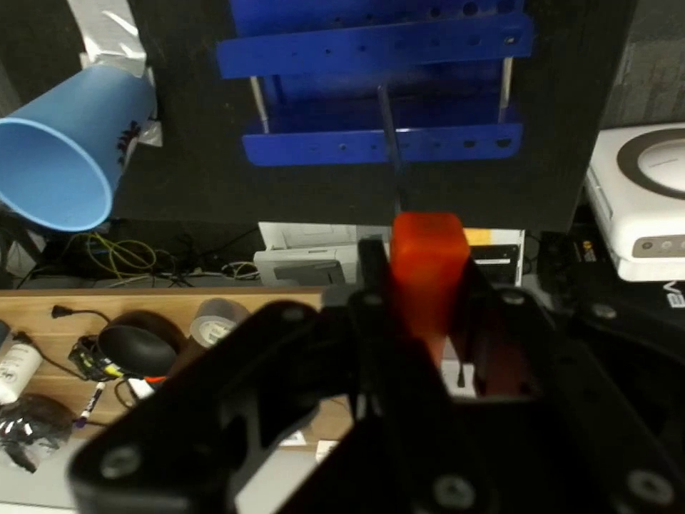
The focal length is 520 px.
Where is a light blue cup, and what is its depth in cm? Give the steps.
Pixel: (51, 150)
Edge pixels: (24, 216), (87, 68)
Size in pixels = √((87 − 24)² + (216 − 68)²) = 161 px
Real size ≈ 13.0 cm
Distance = focal length × real size / size in pixels = 520 × 13.0 / 161 = 42.0 cm
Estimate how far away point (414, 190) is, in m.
0.481
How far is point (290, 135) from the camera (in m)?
0.411
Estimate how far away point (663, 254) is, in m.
0.998
